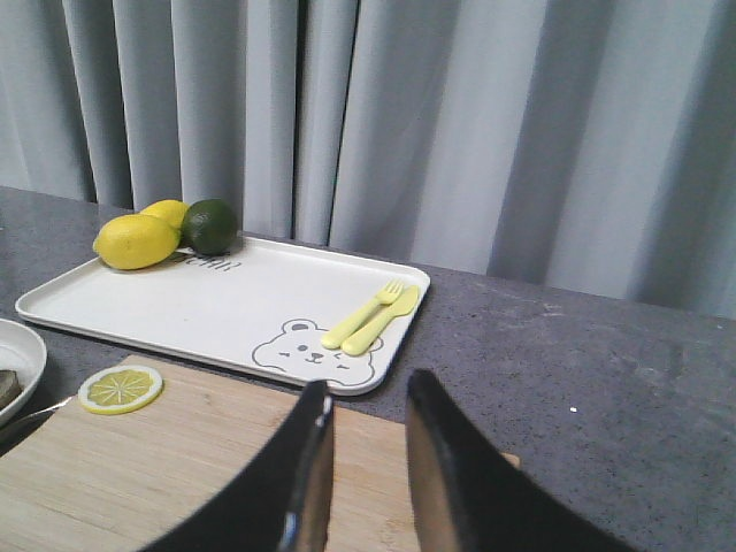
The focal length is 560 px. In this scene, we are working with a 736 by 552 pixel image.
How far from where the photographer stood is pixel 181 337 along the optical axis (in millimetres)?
534

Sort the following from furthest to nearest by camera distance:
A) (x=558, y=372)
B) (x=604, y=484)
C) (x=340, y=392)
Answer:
1. (x=558, y=372)
2. (x=340, y=392)
3. (x=604, y=484)

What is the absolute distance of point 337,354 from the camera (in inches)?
20.69

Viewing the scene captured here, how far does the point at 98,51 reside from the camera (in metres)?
0.792

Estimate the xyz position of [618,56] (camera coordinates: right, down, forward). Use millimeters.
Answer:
(281, -228, 632)

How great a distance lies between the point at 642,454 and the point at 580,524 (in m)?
0.429

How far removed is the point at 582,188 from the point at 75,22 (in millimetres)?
696

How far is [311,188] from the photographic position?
75.1 centimetres

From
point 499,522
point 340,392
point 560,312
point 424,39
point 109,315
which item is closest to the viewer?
point 499,522

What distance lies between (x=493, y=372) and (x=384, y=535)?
0.226 metres

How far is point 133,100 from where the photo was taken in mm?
798

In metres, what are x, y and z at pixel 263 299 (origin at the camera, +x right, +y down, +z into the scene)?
(-0.109, 0.040, 0.615)

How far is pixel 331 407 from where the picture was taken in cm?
9.7

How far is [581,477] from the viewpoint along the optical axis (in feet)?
1.333

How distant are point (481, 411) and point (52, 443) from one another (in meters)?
0.317

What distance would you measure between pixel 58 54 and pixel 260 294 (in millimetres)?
492

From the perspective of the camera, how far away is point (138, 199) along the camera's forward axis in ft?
2.840

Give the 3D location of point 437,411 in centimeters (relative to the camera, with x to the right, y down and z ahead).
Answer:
(1.2, 2.5, 9.4)

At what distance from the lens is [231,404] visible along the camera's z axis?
0.430m

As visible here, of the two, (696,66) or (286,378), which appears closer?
(286,378)

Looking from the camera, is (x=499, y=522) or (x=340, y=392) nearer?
(x=499, y=522)

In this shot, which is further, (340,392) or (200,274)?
(200,274)

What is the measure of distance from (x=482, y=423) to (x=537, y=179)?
1.176 ft
